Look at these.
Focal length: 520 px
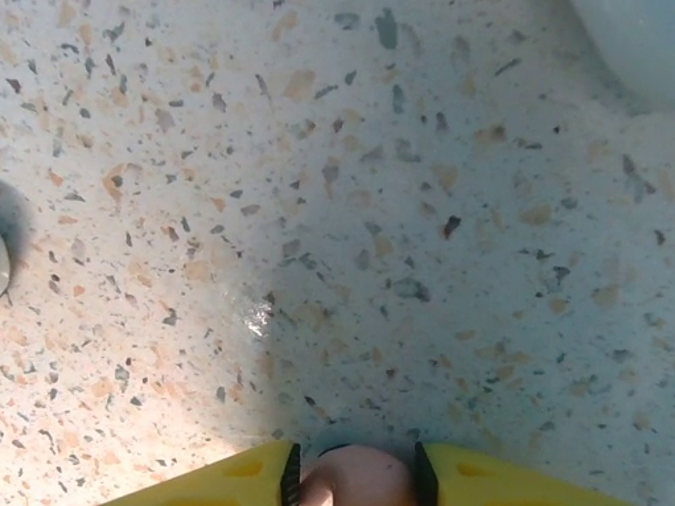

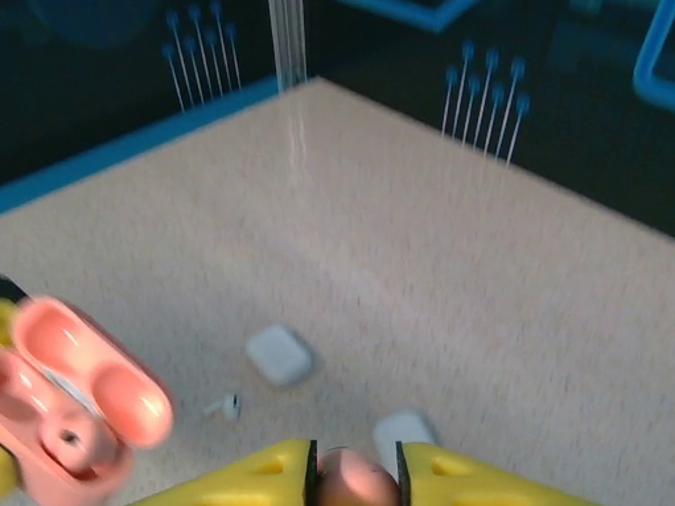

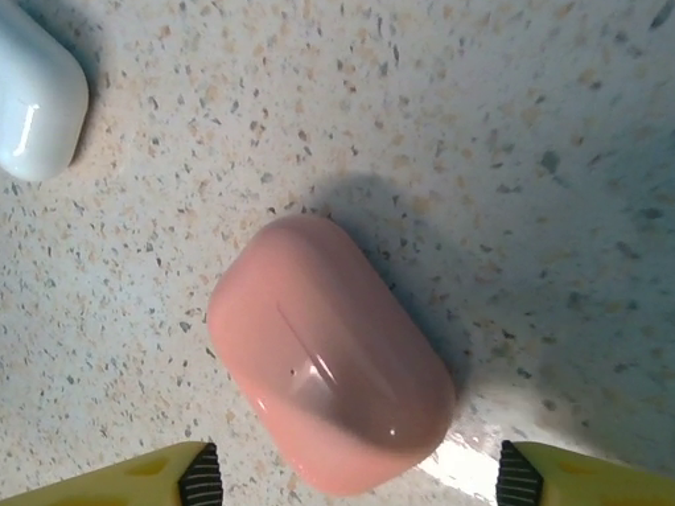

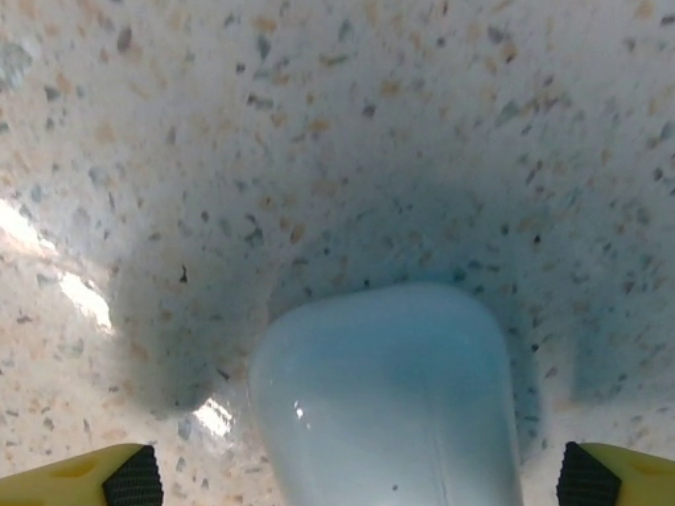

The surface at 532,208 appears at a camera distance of 9 cm.
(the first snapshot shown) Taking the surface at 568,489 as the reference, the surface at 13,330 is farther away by 4 cm.
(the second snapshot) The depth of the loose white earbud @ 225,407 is 42 cm.
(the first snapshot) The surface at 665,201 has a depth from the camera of 7 cm.
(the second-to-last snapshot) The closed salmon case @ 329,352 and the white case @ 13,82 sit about 12 cm from each other.
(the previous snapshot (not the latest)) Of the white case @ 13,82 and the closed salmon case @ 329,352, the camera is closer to the closed salmon case.
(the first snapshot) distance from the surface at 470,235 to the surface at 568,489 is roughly 4 cm
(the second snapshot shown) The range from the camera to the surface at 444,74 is 71 cm.
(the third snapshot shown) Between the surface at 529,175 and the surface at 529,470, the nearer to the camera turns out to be the surface at 529,470.
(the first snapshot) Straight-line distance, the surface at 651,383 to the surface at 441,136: 5 cm.
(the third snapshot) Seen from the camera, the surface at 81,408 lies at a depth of 19 cm.
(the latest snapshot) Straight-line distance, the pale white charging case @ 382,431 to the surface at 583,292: 5 cm.
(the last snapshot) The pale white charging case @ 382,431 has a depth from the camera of 8 cm.
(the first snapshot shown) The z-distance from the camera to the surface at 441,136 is 8 cm.
